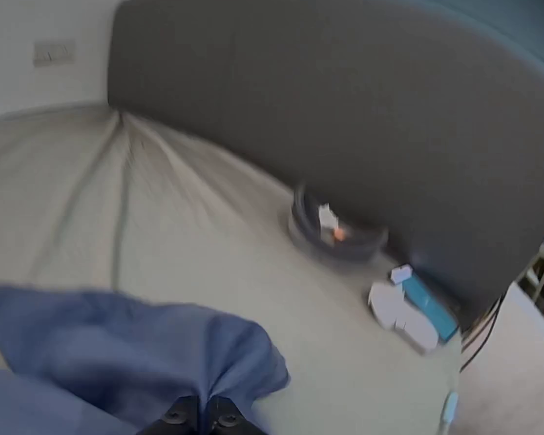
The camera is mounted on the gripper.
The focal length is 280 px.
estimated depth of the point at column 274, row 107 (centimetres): 60.6
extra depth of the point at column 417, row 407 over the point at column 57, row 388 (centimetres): 12.8
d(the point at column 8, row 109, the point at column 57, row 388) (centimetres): 116.9
